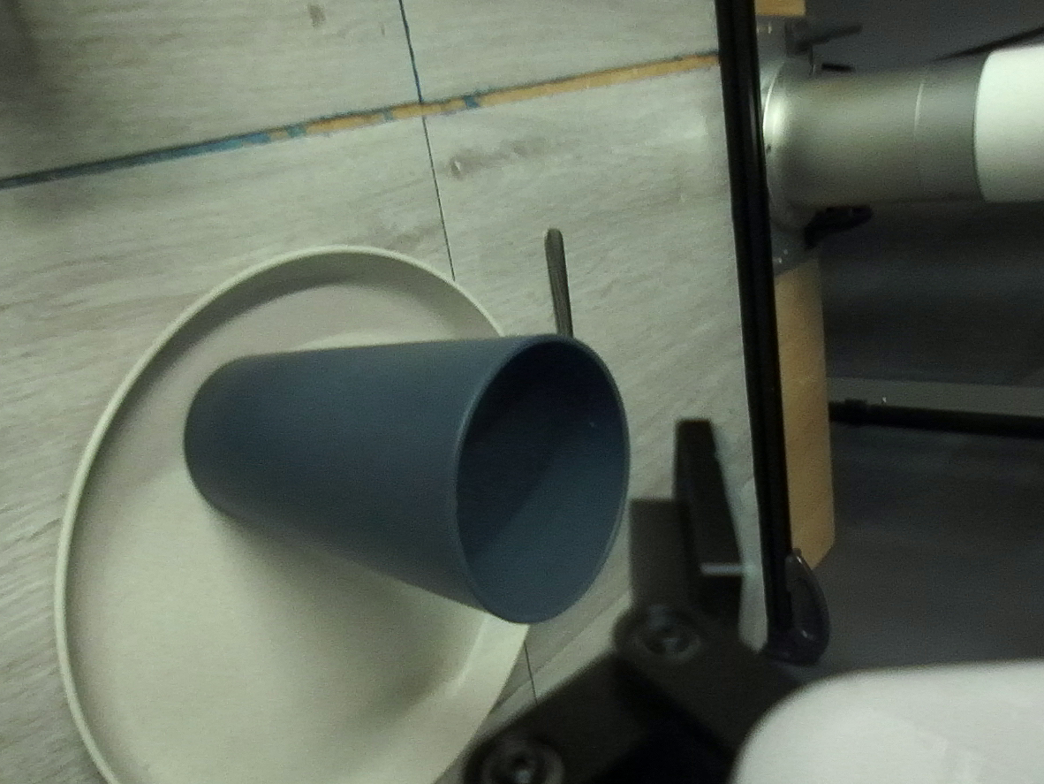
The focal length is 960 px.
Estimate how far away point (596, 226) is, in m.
0.554
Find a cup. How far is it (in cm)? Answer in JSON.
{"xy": [359, 460], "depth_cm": 28.4}
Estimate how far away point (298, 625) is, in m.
0.401
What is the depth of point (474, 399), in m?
0.262
